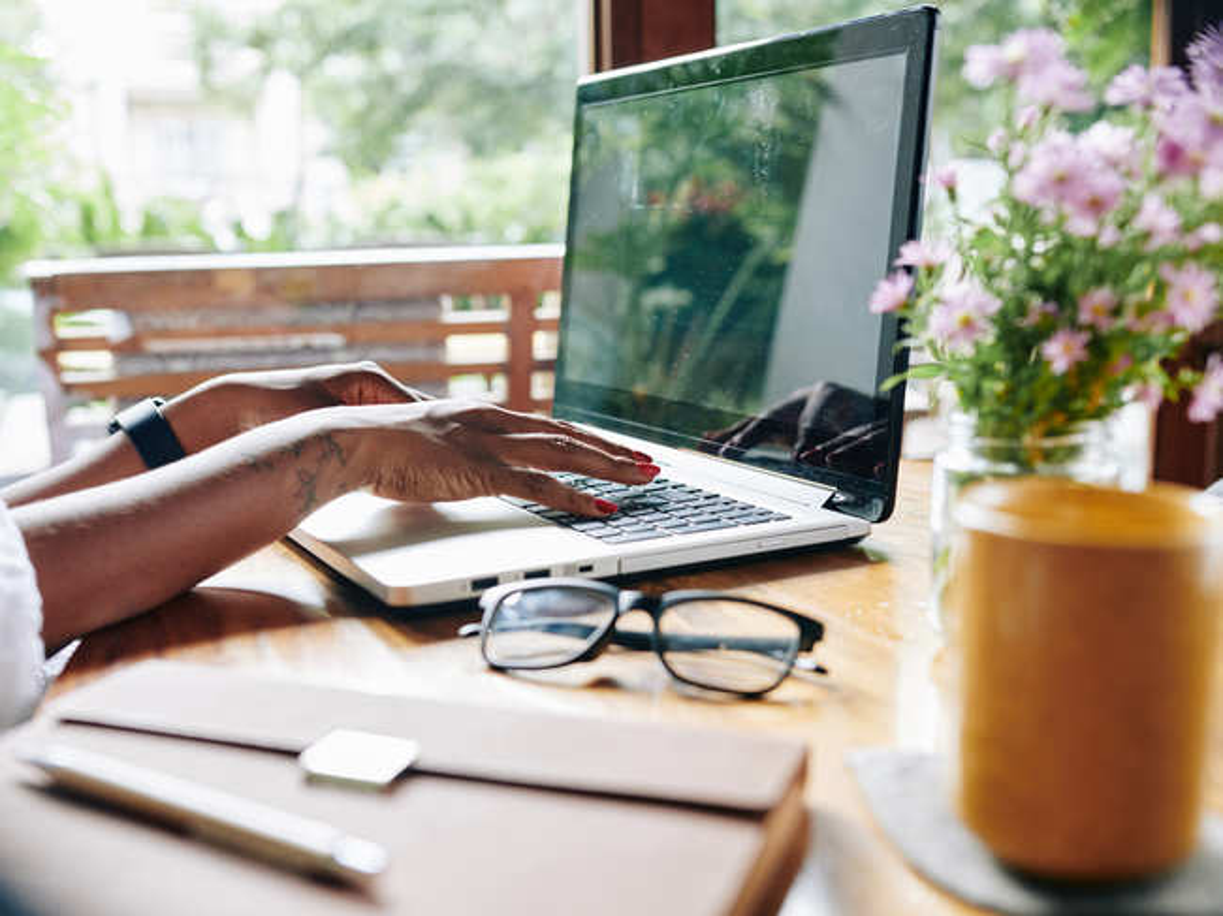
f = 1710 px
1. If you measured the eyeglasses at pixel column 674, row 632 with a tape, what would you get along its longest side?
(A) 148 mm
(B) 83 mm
(A) 148 mm
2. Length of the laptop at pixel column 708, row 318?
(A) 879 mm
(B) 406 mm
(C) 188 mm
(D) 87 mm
(B) 406 mm
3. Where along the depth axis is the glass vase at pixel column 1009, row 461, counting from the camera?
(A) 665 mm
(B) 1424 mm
(A) 665 mm
